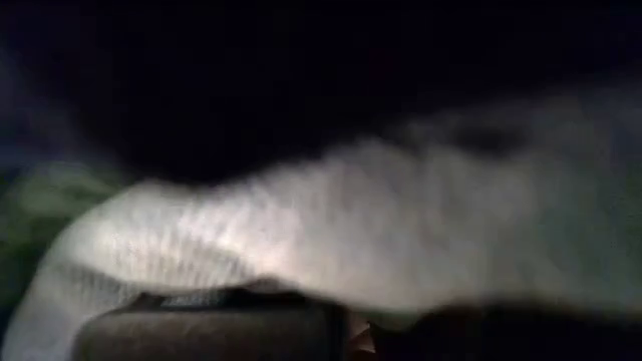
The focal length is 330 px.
Input: distance from camera to the point at (252, 345)?
1: 17 mm
2: 36 mm
Output: 2
Input: depth from camera for the point at (254, 322)
Roughly is fine.
Output: 35 mm
Input: From the point at (254, 322), how far is the point at (252, 345)? Roughly is fine.
Output: 3 mm
